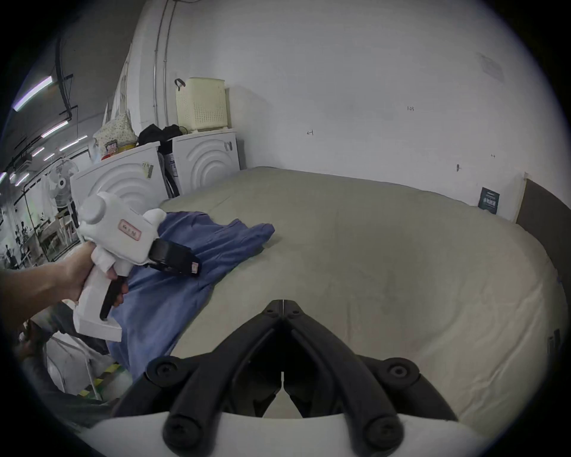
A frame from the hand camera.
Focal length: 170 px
distance the surface at 361,267 and the surface at 260,241
Answer: Around 20.6 centimeters
The surface at 213,307 is less than 10 centimeters from camera, true? True or false?
Answer: False
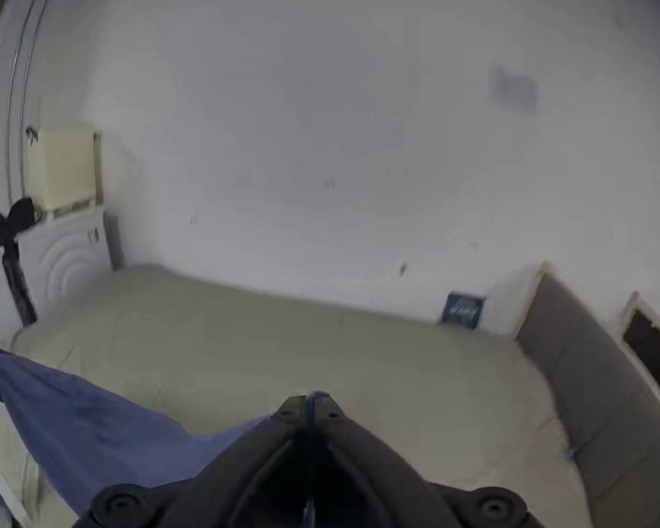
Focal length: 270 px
distance the surface at 423,306 and the surface at 271,175
Answer: Around 83.6 centimeters
The surface at 493,344 is less than 50 centimeters from camera, true? True or false?
Answer: False
